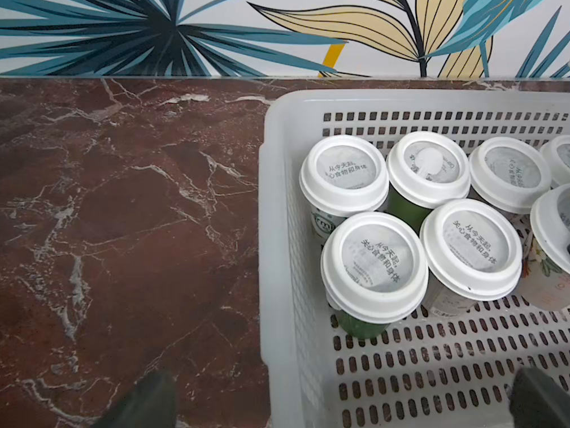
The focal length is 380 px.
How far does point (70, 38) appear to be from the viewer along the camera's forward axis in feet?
1.586

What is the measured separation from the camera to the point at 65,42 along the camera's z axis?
19.15 inches

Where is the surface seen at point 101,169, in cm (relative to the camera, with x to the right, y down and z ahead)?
(-17.7, -4.4, 40.5)

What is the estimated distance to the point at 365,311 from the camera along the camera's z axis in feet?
0.775

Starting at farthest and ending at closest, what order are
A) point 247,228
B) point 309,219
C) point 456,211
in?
point 247,228
point 309,219
point 456,211

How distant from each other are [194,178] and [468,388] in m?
0.299

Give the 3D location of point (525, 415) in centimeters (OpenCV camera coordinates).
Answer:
(5.7, 4.4, 8.7)

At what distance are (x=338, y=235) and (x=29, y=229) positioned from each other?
0.274 meters

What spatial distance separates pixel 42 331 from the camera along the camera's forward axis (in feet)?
1.038

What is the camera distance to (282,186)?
25.7 cm

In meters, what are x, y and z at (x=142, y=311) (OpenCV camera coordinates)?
(-0.106, 0.068, 0.323)

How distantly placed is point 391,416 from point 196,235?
21.0 centimetres

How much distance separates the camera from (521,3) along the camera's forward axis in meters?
0.472

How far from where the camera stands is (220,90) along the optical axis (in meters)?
0.484

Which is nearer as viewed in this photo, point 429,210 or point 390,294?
point 390,294

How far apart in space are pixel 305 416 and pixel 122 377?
0.166m

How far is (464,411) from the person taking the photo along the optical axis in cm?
27.1

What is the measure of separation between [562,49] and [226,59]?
0.524 metres

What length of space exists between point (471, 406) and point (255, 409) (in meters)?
0.154

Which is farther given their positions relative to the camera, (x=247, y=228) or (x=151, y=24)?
(x=151, y=24)

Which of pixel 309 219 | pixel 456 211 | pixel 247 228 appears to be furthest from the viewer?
pixel 247 228

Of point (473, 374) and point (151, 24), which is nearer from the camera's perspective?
point (473, 374)

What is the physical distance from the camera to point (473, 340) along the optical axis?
0.300 meters
